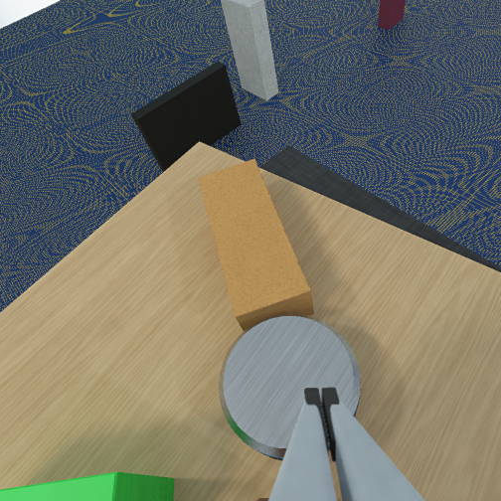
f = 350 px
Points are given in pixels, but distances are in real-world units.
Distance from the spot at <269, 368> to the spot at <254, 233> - 10 centimeters
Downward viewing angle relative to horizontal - 52°
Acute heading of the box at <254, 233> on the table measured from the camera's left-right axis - 75°
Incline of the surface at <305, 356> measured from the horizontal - 0°
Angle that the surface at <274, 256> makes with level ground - 0°
